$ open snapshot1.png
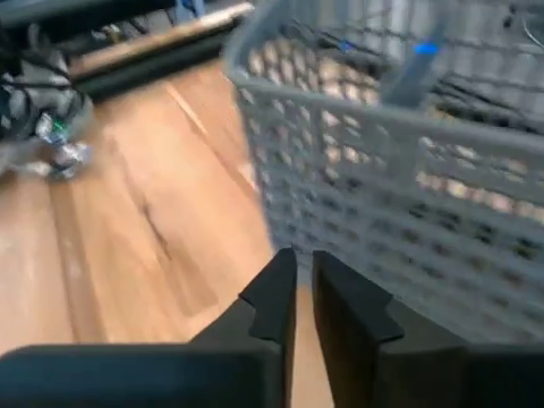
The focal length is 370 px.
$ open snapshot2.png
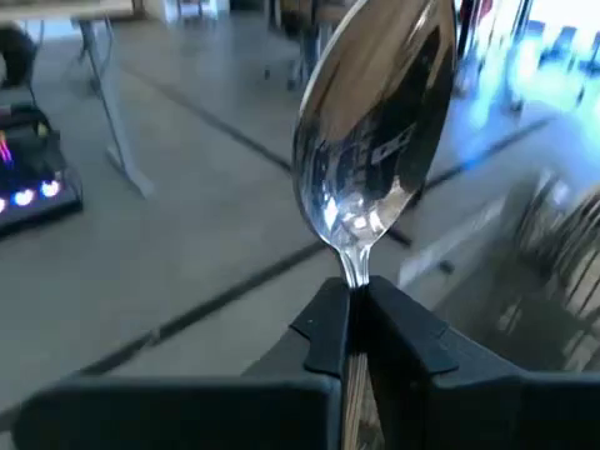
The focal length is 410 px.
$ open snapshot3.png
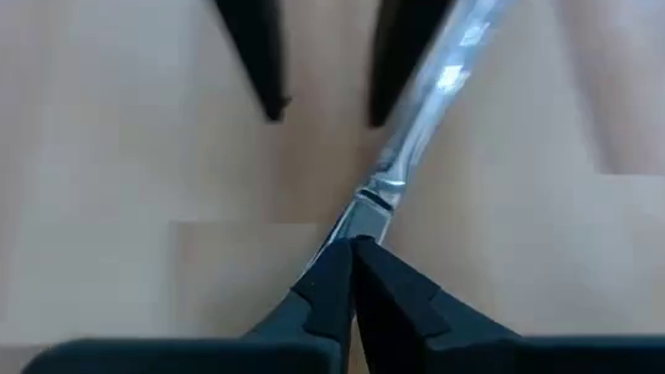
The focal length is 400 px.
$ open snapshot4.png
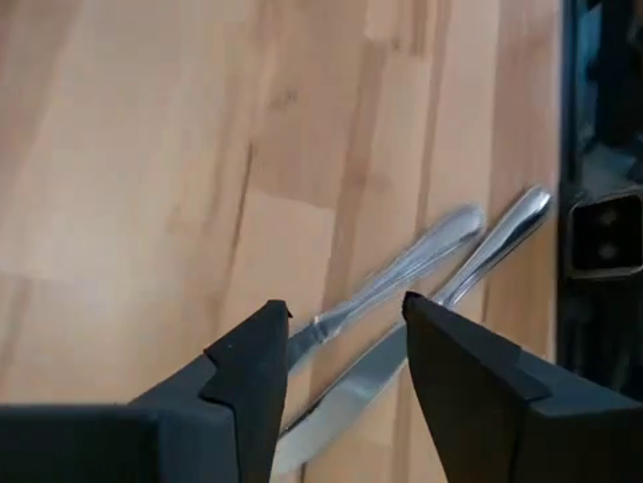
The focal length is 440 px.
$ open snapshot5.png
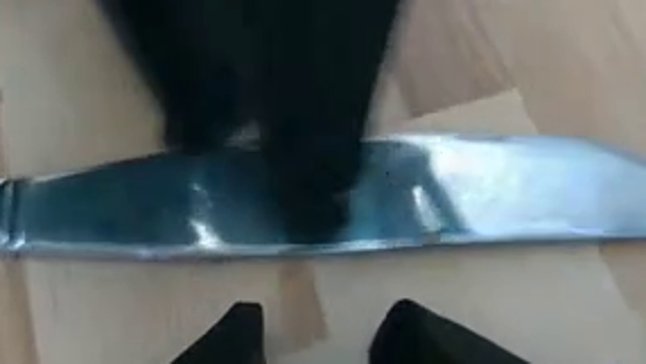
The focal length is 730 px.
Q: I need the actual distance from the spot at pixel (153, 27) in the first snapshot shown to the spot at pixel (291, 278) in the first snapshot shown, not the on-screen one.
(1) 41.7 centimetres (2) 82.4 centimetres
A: 2
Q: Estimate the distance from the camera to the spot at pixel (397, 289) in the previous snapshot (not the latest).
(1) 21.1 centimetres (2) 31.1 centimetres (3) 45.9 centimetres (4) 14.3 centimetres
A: 1
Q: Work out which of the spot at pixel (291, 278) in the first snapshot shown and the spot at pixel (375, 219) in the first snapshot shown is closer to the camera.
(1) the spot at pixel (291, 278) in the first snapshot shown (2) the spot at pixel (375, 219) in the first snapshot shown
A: 1
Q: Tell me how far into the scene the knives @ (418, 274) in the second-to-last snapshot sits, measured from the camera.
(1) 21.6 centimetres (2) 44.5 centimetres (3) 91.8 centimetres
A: 1
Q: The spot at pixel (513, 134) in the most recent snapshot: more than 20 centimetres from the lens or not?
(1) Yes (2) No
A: 2
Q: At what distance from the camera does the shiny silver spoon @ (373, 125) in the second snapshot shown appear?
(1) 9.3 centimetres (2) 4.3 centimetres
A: 1
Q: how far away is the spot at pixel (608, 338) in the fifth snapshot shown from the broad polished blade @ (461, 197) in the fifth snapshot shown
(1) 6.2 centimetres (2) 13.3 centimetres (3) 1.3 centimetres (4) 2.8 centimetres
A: 4
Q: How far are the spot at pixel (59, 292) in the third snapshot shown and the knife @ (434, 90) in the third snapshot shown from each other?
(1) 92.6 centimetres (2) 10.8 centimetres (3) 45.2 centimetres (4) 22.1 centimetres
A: 2
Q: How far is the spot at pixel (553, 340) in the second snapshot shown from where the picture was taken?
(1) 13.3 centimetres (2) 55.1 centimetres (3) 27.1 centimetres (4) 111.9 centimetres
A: 3
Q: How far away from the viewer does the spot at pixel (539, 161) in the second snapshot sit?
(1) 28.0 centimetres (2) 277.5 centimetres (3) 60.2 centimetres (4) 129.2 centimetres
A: 2
